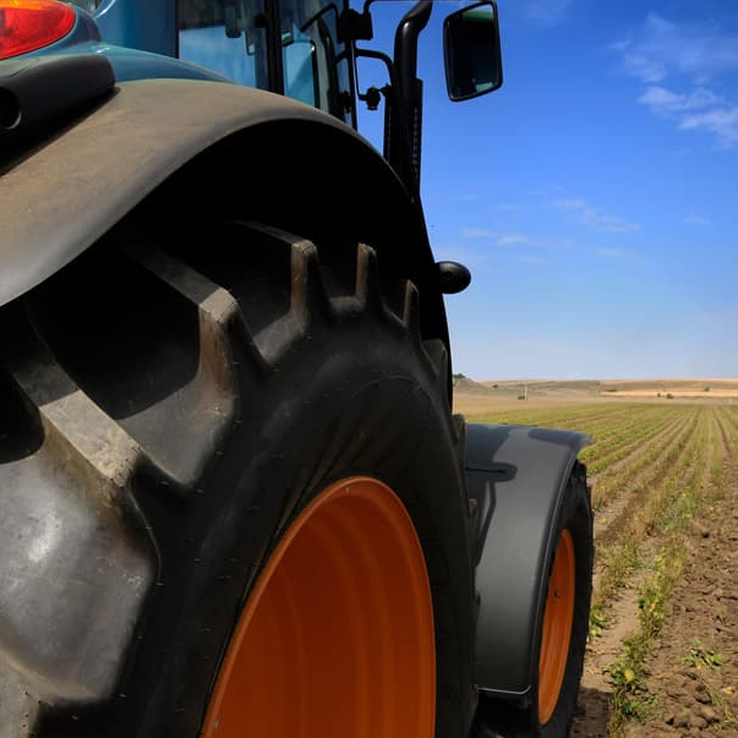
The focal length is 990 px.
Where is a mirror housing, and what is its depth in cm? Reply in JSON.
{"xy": [473, 52], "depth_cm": 347.6}
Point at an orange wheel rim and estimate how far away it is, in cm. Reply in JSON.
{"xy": [331, 656], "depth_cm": 225.0}
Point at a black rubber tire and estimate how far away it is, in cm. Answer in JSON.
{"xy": [519, 720], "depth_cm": 325.9}
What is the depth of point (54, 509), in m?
1.316
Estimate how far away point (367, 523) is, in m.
2.172
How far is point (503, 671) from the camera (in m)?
3.180
